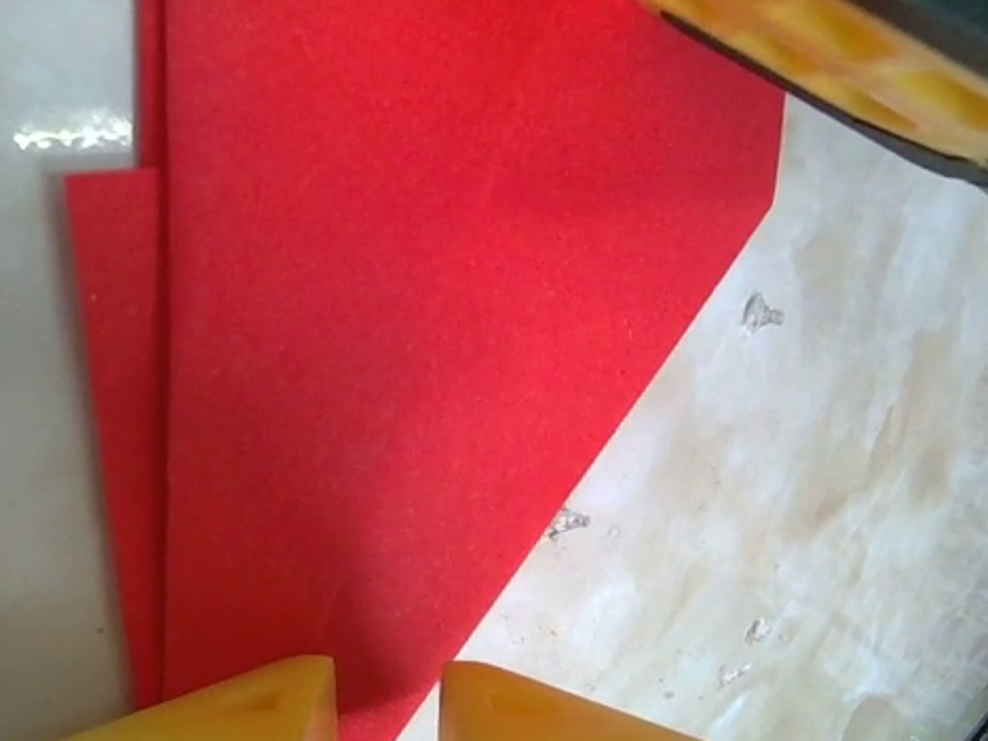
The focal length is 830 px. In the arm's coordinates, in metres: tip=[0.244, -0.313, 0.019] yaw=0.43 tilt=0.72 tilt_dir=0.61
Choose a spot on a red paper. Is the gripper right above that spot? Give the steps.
Red paper: at (465, 186)
Going straight down, the gripper lands at: (358, 677)
Error right in the image ≈ 0.016 m
Error up in the image ≈ 0.056 m
Image right, in the arm's axes = (cos(yaw), sin(yaw)) = (cos(0.43), sin(0.43)) = (0.909, 0.417)
Image up, in the arm's axes = (-sin(yaw), cos(yaw)) = (-0.417, 0.909)
Move = error right × image right + error up × image up = 0.016 × (0.909, 0.417) + 0.056 × (-0.417, 0.909) = (-0.009, 0.058) m
Target = tip + move = (0.244, -0.313) + (-0.009, 0.058) = (0.235, -0.255) m
Distance to move = √((-0.009)² + 0.058²) = 0.059 m
Lined up (within 0.02 m)? 0.059 ≥ 0.02, so no
